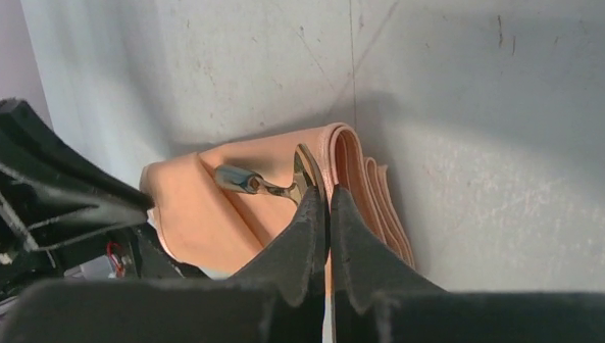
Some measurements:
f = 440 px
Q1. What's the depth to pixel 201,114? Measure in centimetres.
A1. It's 31.8 cm away.

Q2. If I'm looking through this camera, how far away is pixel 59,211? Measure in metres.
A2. Approximately 0.334 m.

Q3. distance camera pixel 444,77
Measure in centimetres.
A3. 15.8 cm from the camera.

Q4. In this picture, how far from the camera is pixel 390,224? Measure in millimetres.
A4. 191 mm or so.

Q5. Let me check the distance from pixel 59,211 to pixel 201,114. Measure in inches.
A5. I get 5.0 in.

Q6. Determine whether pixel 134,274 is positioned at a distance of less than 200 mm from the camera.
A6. no

